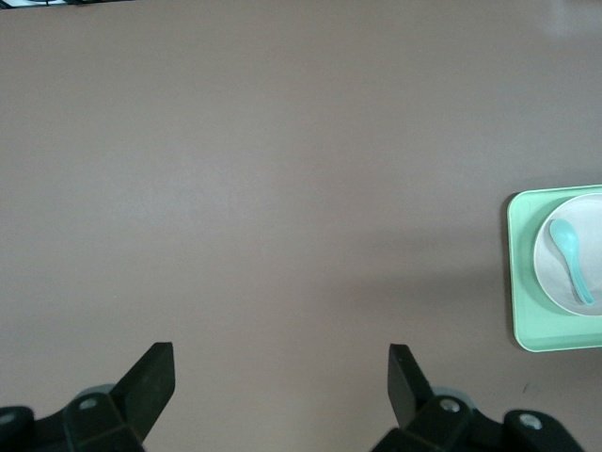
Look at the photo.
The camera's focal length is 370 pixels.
Operator: depth from camera for the spot at pixel (50,164)
[m]
Robot: approximately 0.590 m
Operator: What's the as-the-crow-flies distance from the spot at pixel (499,35) to the tray at (520,282) (m)?
Robot: approximately 0.405 m
Operator: Is the separation between the tray at (520,282) and the camera under 0.3 m? (Y/N)
Robot: N
Operator: Guess how far the spot at pixel (546,204) is from the lens. [m]
Robot: approximately 0.589 m
Operator: Camera distance of the spot at pixel (499,35) (m)?
Robot: approximately 0.587 m
